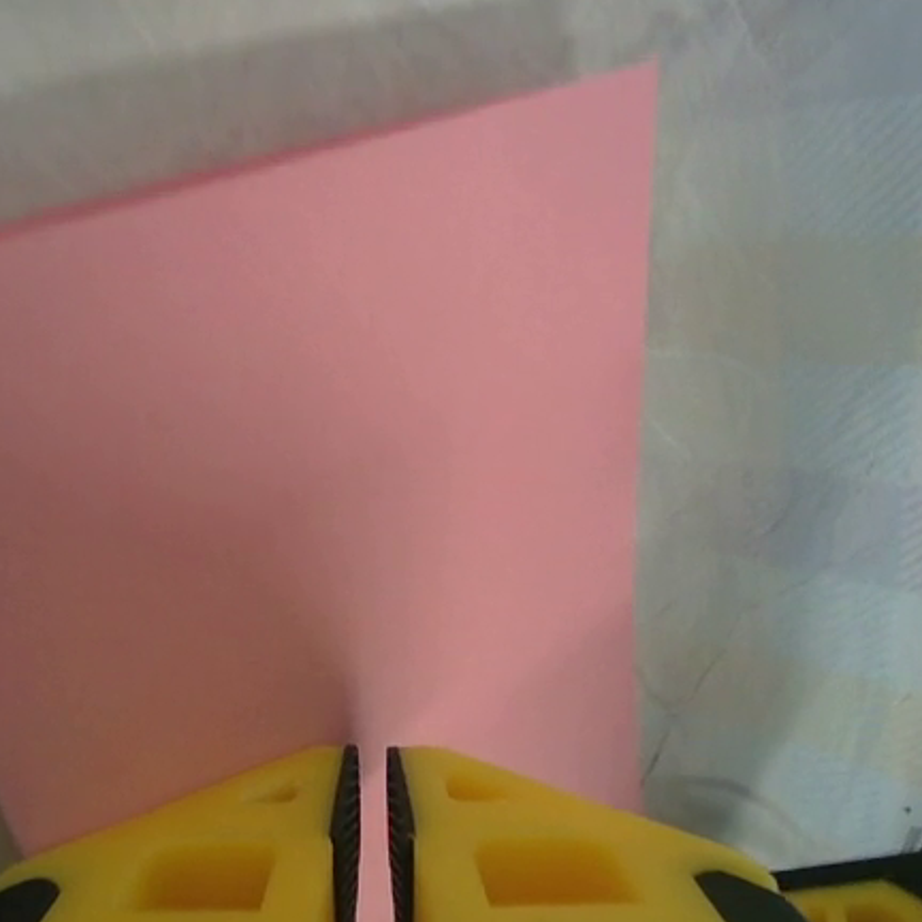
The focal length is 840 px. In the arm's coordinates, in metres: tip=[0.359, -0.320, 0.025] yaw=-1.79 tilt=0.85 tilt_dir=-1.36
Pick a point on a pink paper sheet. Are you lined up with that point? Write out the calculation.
Pink paper sheet: at (240, 468)
Where the gripper would land if lowered straight down: (340, 772)
Error right in the image ≈ -0.015 m
Error up in the image ≈ 0.038 m
Image right, in the arm's axes = (cos(yaw), sin(yaw)) = (cos(-1.79), sin(-1.79)) = (-0.217, -0.976)
Image up, in the arm's axes = (-sin(yaw), cos(yaw)) = (0.976, -0.217)
Move = error right × image right + error up × image up = -0.015 × (-0.217, -0.976) + 0.038 × (0.976, -0.217) = (0.040, 0.006) m
New position = tip + move = (0.359, -0.320) + (0.040, 0.006) = (0.399, -0.314) m
Distance to move = √(0.040² + 0.006²) = 0.040 m
Lined up (within 0.02 m)? 0.040 ≥ 0.02, so no
